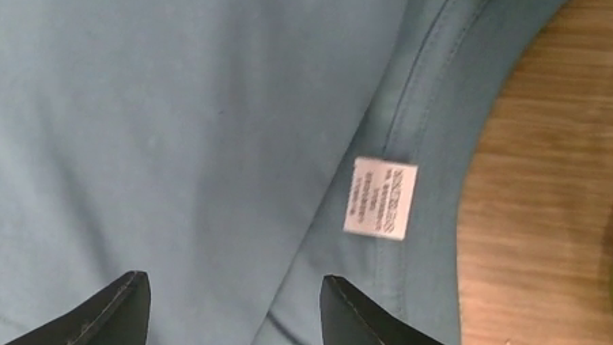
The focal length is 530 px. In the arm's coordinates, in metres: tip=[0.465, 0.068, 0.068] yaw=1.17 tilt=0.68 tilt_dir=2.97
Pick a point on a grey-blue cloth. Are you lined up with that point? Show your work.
Grey-blue cloth: at (65, 94)
Where the gripper would land if it went straight down: (259, 241)
Error right in the picture ≈ -0.073 m
Error up in the picture ≈ 0.054 m
Picture right, in the arm's axes = (cos(yaw), sin(yaw)) = (cos(1.17), sin(1.17)) = (0.390, 0.921)
Picture up, in the arm's axes = (-sin(yaw), cos(yaw)) = (-0.921, 0.390)
Move = error right · picture right + error up · picture up = -0.073 · (0.390, 0.921) + 0.054 · (-0.921, 0.390) = (-0.078, -0.046) m
Goal = tip + move = (0.465, 0.068) + (-0.078, -0.046) = (0.387, 0.022) m
Length of the move = √((-0.078)² + (-0.046)²) = 0.091 m
Lined up (within 0.02 m)? 0.091 ≥ 0.02, so no
